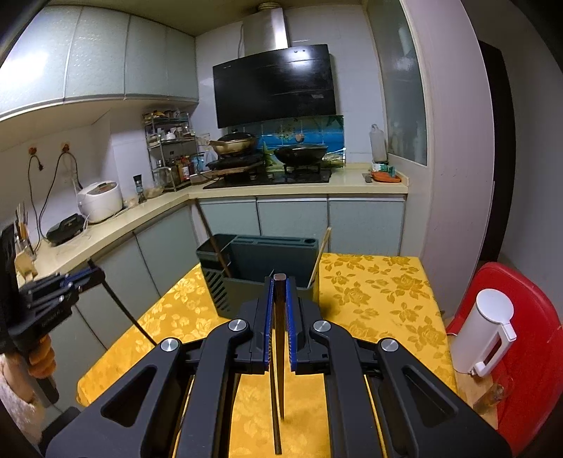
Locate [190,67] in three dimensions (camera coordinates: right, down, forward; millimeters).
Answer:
(-730, -1338, 1289)

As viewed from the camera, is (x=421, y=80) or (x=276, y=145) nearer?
(x=421, y=80)

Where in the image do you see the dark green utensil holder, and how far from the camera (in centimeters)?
(260,253), 37.5 centimeters

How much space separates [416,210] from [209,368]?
94.8 centimetres

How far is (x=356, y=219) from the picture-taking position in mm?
1011

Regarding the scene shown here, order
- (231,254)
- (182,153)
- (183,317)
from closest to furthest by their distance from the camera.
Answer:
(231,254)
(183,317)
(182,153)

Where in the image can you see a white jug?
(487, 334)

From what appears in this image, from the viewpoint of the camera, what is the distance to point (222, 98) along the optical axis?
1.320 meters

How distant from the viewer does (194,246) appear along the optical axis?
51.46 inches

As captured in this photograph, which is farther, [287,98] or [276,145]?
[276,145]

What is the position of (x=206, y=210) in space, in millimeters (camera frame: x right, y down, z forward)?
(-429, -122, 1224)

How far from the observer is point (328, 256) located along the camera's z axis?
24.32 inches

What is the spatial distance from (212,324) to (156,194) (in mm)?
1183

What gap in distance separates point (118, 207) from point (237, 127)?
1.034 m

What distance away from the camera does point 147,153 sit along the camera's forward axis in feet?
4.142

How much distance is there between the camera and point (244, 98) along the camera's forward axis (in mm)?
1291

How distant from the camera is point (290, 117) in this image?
1285 mm

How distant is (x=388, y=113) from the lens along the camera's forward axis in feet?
3.650

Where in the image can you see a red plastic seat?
(531, 352)

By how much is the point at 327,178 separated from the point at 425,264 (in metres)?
0.673

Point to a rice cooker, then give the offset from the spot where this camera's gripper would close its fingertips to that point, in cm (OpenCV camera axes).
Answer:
[100,200], offset (-96.5, -19.9, 73.6)
